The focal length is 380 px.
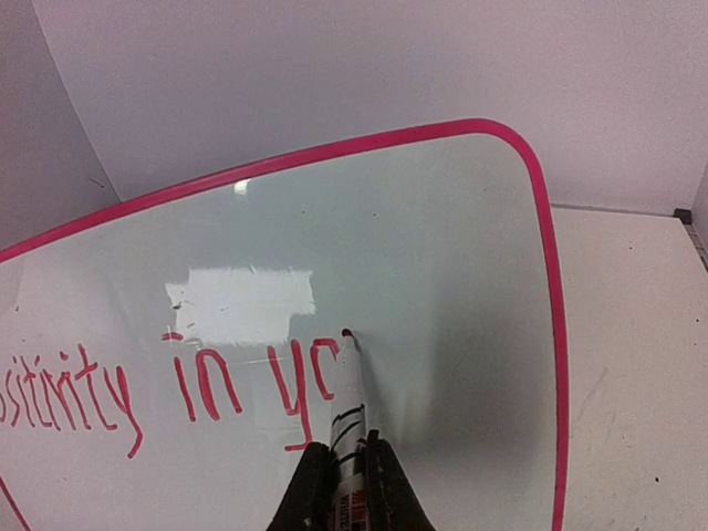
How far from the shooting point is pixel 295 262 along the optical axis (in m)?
0.133

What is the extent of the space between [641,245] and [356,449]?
0.481m

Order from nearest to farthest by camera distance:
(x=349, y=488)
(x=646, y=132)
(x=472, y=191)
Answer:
(x=349, y=488) < (x=472, y=191) < (x=646, y=132)

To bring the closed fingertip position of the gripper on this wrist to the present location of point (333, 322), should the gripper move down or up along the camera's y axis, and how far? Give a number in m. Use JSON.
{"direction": "up", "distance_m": 0.031}

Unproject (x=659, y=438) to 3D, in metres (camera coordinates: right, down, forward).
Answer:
(0.263, 0.144, 0.221)

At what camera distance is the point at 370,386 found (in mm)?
135

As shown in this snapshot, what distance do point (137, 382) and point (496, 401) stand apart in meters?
0.147

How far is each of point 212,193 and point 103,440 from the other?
133mm

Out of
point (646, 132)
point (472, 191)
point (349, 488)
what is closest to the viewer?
point (349, 488)

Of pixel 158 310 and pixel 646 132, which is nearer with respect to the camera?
pixel 158 310

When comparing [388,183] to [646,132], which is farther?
[646,132]

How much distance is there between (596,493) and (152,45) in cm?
81.6

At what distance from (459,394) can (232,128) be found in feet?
1.939

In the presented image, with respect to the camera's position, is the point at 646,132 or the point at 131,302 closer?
the point at 131,302

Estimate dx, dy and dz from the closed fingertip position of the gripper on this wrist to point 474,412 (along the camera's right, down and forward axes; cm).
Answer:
(4.6, 0.4, 3.9)

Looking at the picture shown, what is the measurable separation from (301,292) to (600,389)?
0.967 feet

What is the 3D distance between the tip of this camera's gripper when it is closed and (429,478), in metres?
0.064

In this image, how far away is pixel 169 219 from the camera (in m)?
0.133

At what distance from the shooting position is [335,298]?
0.437 feet

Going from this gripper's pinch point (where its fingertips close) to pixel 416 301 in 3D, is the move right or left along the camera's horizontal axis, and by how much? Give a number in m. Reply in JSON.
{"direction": "right", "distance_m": 0.022}

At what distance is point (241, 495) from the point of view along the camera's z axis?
145 millimetres

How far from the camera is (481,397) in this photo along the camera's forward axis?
132 millimetres

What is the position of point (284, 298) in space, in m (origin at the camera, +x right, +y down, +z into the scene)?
(-0.022, 0.011, 0.135)

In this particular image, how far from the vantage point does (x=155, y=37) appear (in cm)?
50.2

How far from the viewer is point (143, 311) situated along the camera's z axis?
0.138 metres

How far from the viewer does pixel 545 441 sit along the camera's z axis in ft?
0.429

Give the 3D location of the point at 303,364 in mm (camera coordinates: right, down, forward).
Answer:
(-16, 36, 137)
